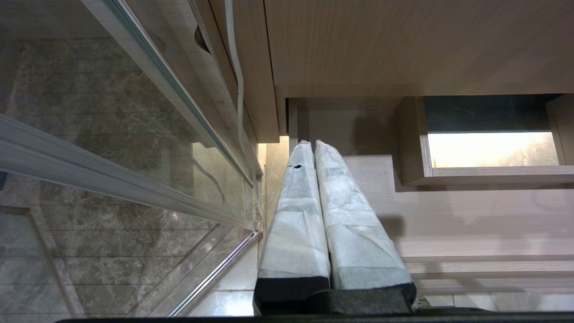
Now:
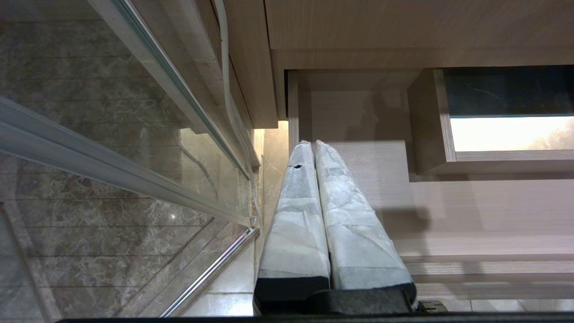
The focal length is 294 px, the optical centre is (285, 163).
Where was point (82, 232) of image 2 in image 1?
[101, 234]
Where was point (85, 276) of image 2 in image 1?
[104, 275]
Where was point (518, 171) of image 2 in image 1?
[490, 182]
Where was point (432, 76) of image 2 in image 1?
[414, 100]
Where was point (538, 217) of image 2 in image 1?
[507, 222]
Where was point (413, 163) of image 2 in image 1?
[398, 175]
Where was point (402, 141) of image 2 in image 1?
[390, 156]
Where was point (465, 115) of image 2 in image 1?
[446, 131]
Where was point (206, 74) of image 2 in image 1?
[221, 107]
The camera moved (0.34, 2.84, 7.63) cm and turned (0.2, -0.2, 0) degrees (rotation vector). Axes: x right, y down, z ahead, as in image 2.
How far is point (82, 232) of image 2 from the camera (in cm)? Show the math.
In image 1: (101, 234)
Lens distortion: small
Without the rotation = (101, 234) rotated by (-0.2, 0.2, 0) degrees = (102, 235)
Shift in x = 102 - 82 = 20 px
Pixels from centre = 102 - 285 = -183 px
Depth = (focal length · move right - pixels from centre · move ahead) / shift = (294 · 0.34 - (-183) · 7.63) / 20 = (99.96 - (-1396.29)) / 20 = 1496.25 / 20 = 74.8 cm
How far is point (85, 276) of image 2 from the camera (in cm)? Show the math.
In image 1: (104, 275)
Lens distortion: small
Without the rotation = (104, 275) rotated by (-0.2, 0.2, 0) degrees = (105, 276)
Shift in x = 105 - 85 = 20 px
Pixels from centre = 105 - 285 = -180 px
Depth = (focal length · move right - pixels from centre · move ahead) / shift = (294 · 0.34 - (-180) · 7.63) / 20 = (99.96 - (-1373.4)) / 20 = 1473.36 / 20 = 73.7 cm
